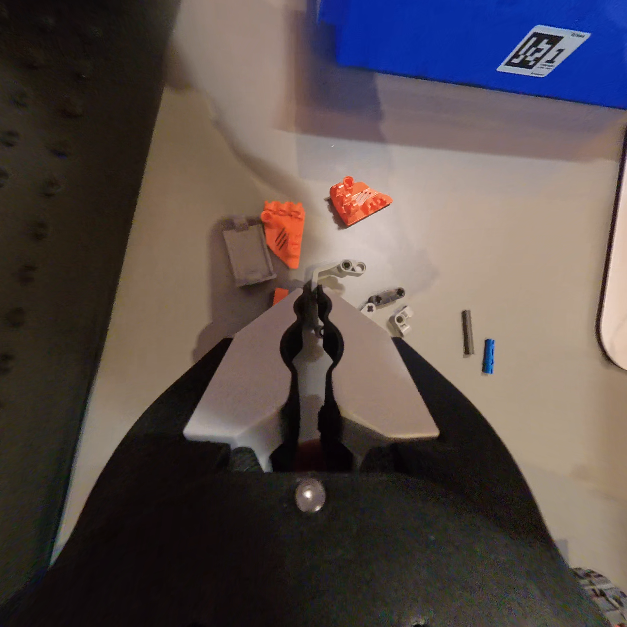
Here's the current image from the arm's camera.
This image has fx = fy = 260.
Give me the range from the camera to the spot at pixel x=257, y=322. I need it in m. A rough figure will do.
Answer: approximately 0.10 metres
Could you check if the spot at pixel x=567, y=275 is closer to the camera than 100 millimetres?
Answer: no
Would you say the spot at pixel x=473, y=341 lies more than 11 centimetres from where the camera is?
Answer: yes
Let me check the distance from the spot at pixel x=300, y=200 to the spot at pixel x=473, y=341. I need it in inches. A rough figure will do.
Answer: approximately 6 inches
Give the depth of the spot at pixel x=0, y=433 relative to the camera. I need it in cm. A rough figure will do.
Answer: approximately 12 centimetres
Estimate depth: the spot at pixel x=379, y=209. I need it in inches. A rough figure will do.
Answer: approximately 7 inches
